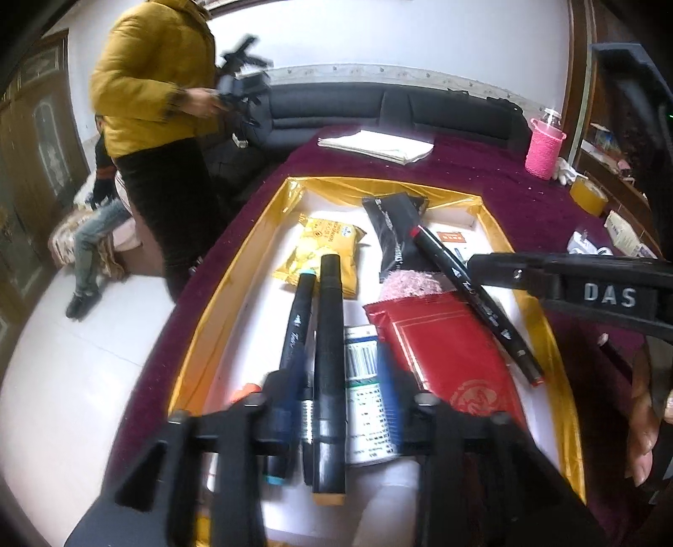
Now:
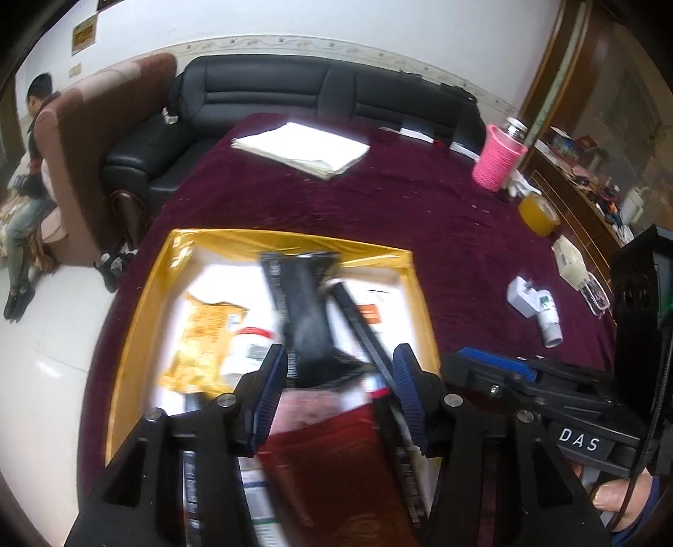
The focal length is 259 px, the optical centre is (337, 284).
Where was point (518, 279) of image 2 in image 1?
[575, 233]
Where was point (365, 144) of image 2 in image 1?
[431, 144]
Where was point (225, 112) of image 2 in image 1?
[293, 136]
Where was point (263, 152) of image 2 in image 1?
[347, 147]
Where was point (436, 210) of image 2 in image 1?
[497, 188]
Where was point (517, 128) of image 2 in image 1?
[554, 117]
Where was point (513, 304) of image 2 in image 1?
[573, 251]
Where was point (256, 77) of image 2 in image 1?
[319, 103]
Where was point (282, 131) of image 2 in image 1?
[358, 135]
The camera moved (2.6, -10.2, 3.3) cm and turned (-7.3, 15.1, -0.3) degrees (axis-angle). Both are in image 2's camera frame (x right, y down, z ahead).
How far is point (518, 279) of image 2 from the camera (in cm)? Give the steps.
Same point in image 1: (575, 233)
Lens distortion: too large to triangulate
Depth by eye ≈ 28.5 cm
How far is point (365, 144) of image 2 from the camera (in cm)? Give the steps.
Same point in image 1: (431, 144)
Lens distortion: too large to triangulate
Depth by eye ≈ 45.4 cm
